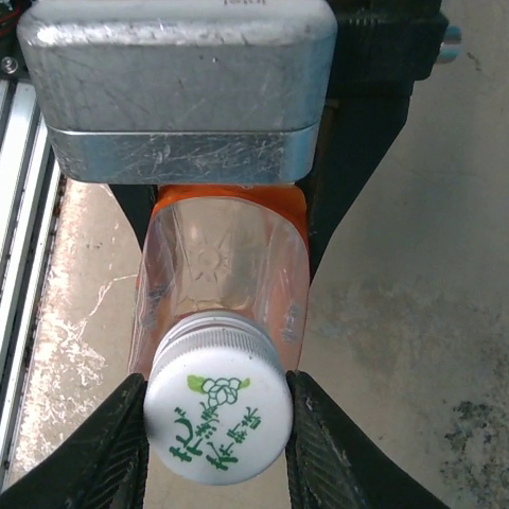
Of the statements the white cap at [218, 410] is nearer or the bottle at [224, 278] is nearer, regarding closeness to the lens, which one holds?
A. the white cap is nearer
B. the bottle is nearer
A. the white cap is nearer
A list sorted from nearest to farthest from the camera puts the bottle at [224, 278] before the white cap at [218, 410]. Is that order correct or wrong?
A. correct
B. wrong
B. wrong
